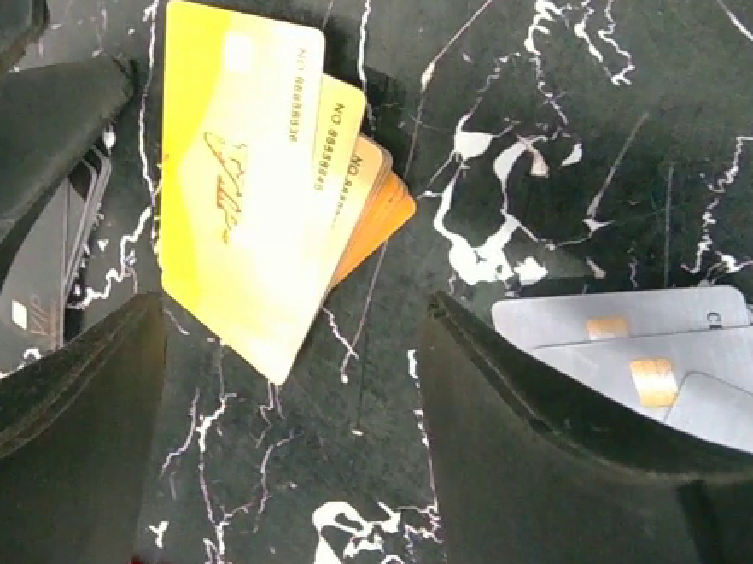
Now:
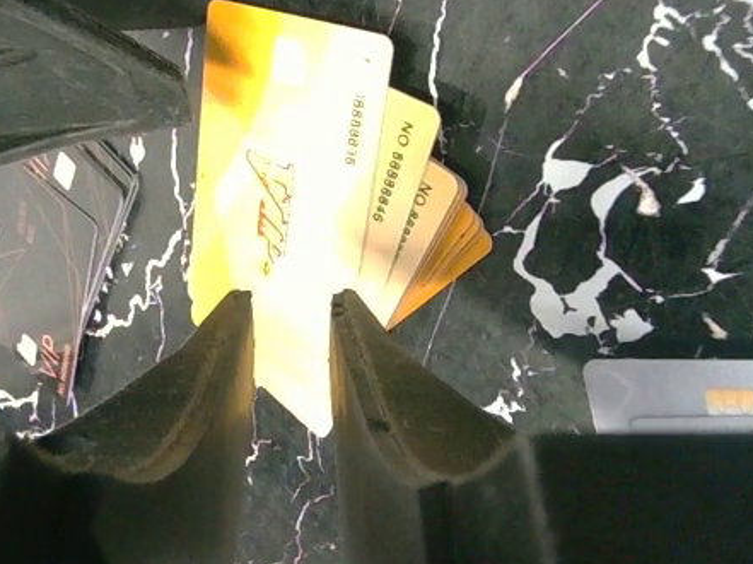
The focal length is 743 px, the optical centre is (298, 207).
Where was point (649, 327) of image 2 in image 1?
[545, 271]
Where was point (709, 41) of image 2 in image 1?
[579, 29]
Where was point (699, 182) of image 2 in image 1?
[577, 146]
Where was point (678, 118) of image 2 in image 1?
[559, 94]
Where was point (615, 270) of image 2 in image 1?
[516, 224]
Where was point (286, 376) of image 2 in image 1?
[250, 333]
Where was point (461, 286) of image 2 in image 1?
[392, 244]
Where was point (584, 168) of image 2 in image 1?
[487, 138]
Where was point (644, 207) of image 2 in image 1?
[536, 169]
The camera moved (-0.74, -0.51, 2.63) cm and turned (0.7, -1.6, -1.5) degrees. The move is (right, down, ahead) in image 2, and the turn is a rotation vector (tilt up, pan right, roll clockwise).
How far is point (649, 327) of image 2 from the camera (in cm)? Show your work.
Match in image 1: (545, 271)
Lens distortion: small
With the camera's turn undone = (545, 271) rotated by (-0.7, 1.6, 1.5) degrees = (567, 288)
Parallax in x = 567 − 649 = -82 px
Pixels from centre = 567 − 298 = 269 px
Depth = (focal length × move right − pixels from centre × move ahead) / parallax = (743 × (-0.74) − 269 × 2.63) / (-82) = (-549.82 − 707.47) / (-82) = -1257.29 / (-82) = 15.3 cm
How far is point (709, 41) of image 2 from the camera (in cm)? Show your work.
Match in image 1: (579, 29)
Lens distortion: small
With the camera's turn undone = (579, 29) rotated by (-0.7, 1.6, 1.5) degrees = (607, 44)
Parallax in x = 607 − 709 = -102 px
Pixels from centre = 607 − 298 = 309 px
Depth = (focal length × move right − pixels from centre × move ahead) / parallax = (743 × (-0.74) − 309 × 2.63) / (-102) = (-549.82 − 812.67) / (-102) = -1362.49 / (-102) = 13.4 cm
